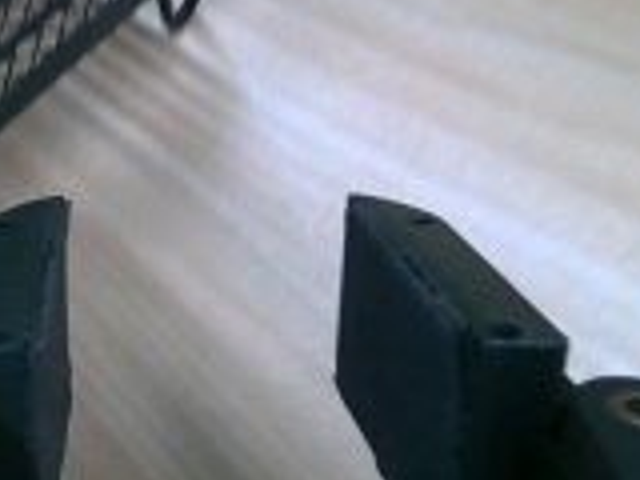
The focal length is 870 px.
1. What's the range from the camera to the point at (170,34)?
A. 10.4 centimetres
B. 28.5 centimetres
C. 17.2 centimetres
C.
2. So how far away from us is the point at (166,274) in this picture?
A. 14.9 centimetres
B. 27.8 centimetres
A.
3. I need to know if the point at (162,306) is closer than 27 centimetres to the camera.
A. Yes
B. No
A.
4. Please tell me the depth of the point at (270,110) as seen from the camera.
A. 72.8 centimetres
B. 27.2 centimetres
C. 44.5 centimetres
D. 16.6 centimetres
D.
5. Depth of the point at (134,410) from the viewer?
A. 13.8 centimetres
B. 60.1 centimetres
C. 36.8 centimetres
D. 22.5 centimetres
A.
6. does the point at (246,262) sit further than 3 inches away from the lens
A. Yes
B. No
A.
